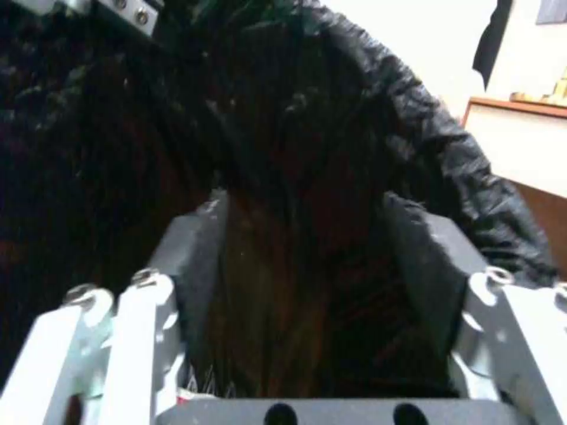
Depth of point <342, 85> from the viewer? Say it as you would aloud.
Seventeen centimetres
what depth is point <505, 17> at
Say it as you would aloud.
One hundred eleven centimetres
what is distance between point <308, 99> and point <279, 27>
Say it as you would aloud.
Four centimetres
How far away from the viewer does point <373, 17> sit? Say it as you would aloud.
Sixty-nine centimetres
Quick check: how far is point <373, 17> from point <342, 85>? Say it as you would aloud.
Sixty-two centimetres
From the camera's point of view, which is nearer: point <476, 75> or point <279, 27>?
Point <279, 27>
